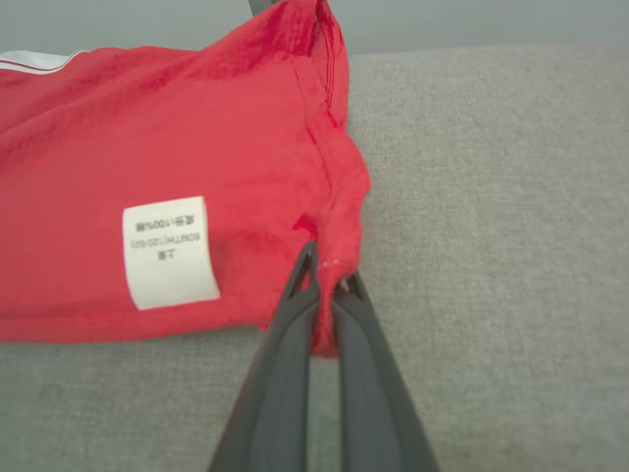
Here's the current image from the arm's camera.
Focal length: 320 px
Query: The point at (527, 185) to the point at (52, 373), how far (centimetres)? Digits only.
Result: 24.9
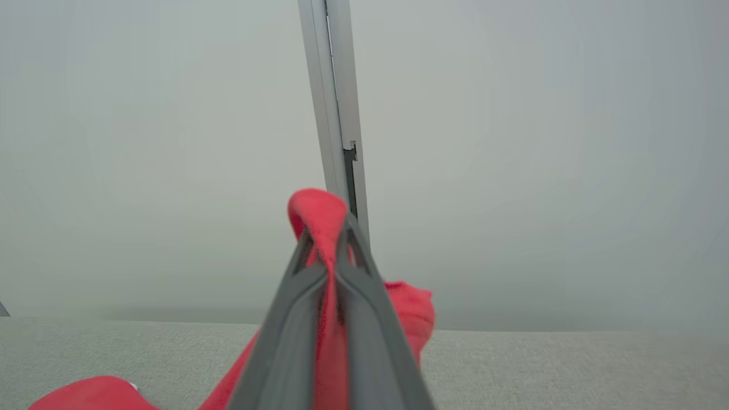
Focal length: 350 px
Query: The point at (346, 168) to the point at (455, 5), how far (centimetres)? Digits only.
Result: 28.1
